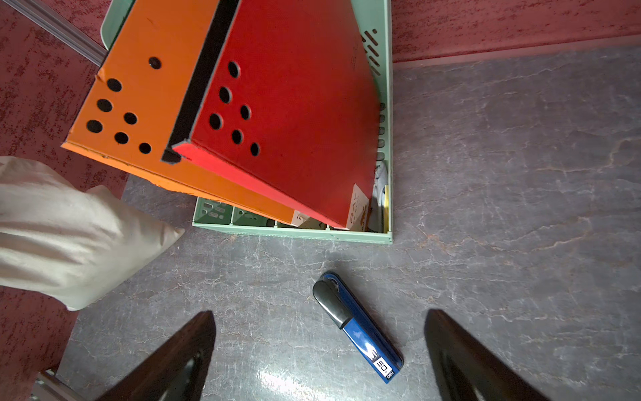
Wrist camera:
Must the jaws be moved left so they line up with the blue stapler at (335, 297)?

No

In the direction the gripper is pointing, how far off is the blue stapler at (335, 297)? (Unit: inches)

6.2 inches

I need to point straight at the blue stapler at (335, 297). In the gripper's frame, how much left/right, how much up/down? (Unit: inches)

Right 0.9 inches, down 6.5 inches

